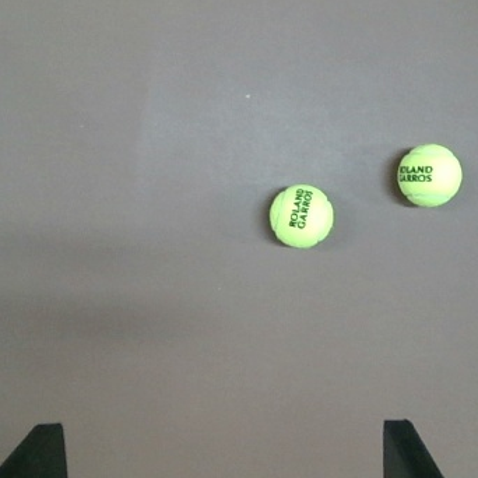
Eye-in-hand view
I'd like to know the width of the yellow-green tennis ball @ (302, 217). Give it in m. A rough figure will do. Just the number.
0.07
